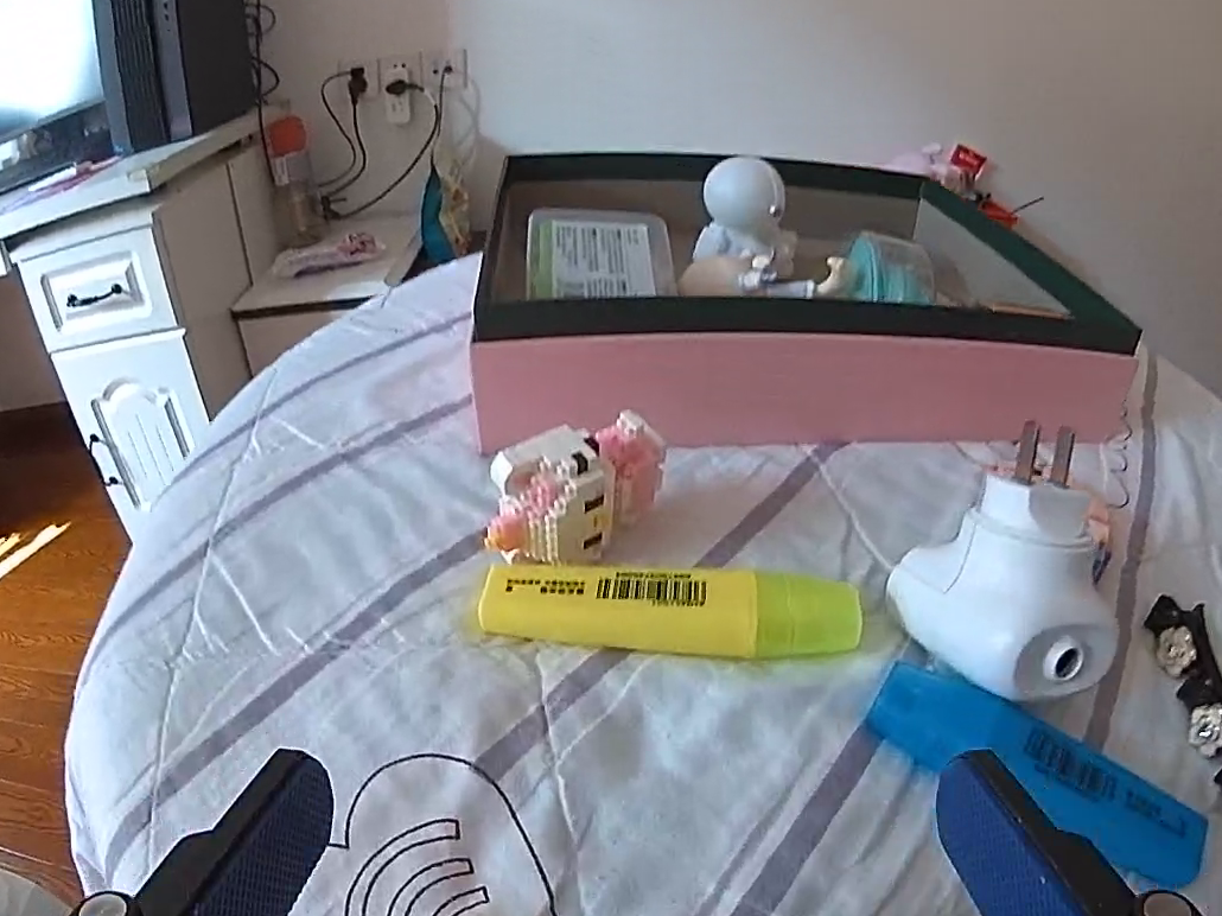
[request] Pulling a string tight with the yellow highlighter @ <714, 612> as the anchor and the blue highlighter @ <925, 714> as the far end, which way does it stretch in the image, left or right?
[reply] right
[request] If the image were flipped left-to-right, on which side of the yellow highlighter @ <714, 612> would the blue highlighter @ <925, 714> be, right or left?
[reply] left
